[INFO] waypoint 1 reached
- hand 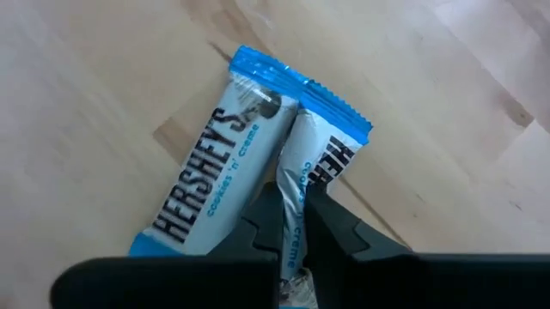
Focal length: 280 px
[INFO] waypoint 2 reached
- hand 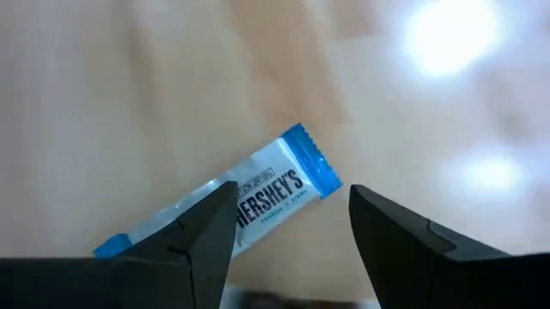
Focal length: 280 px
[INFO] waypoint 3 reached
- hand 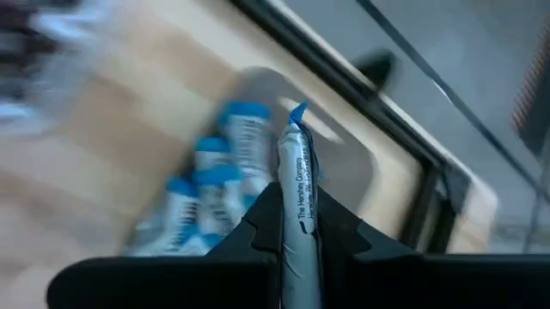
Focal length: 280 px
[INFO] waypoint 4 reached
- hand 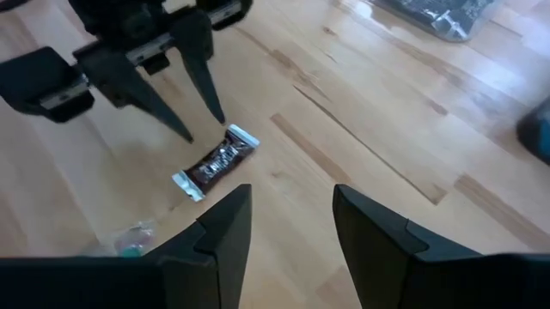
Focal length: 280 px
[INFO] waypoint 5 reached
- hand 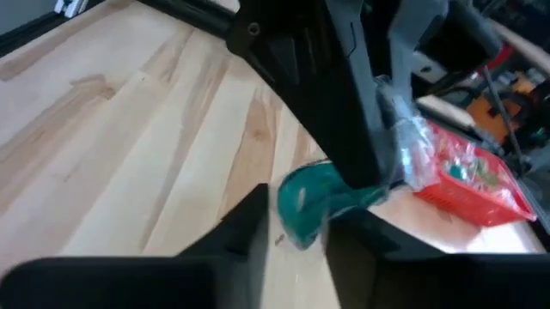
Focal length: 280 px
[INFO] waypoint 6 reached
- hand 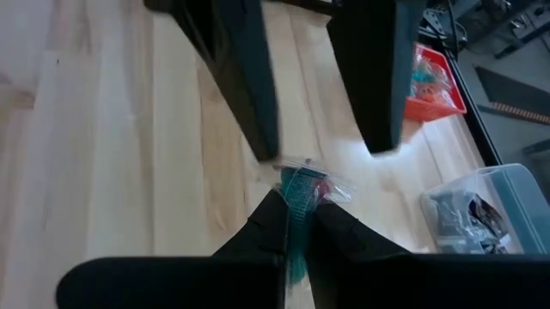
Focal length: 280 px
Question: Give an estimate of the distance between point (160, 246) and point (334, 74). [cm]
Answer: 31.5 cm

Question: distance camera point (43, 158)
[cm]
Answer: 21.2 cm

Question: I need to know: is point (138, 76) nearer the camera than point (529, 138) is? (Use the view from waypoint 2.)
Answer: yes

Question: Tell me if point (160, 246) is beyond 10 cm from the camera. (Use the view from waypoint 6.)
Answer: yes

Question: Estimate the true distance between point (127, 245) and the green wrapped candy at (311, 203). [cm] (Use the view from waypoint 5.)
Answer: 16.0 cm

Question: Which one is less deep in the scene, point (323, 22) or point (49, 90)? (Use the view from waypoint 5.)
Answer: point (323, 22)

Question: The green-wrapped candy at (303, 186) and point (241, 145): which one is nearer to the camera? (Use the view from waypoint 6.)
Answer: the green-wrapped candy at (303, 186)

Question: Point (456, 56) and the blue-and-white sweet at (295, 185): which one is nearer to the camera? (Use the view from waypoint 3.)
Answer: the blue-and-white sweet at (295, 185)

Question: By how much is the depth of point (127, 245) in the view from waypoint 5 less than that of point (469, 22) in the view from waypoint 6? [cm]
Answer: 263.4 cm

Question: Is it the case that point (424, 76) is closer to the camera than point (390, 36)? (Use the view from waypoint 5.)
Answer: no

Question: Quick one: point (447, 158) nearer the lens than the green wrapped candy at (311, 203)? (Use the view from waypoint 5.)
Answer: no

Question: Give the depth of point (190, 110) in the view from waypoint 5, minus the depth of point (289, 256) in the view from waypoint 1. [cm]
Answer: 21.6 cm

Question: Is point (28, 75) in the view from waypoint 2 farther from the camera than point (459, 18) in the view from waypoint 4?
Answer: no

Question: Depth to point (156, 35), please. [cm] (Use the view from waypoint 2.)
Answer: 12.3 cm

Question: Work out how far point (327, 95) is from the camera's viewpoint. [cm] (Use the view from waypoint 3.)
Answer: 31.4 cm

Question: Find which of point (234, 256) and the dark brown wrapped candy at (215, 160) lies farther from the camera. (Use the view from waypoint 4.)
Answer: the dark brown wrapped candy at (215, 160)

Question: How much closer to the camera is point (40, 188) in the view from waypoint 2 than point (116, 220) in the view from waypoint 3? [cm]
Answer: 12.7 cm

